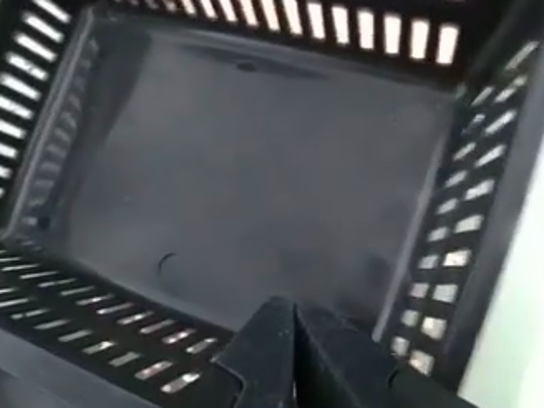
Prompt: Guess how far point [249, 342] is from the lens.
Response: Approximately 8.2 cm

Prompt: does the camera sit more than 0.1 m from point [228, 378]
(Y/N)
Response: N

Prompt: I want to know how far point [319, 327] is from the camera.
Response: Approximately 8.8 cm

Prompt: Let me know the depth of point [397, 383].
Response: Approximately 6.8 cm

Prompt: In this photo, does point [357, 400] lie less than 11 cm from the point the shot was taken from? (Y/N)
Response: Y

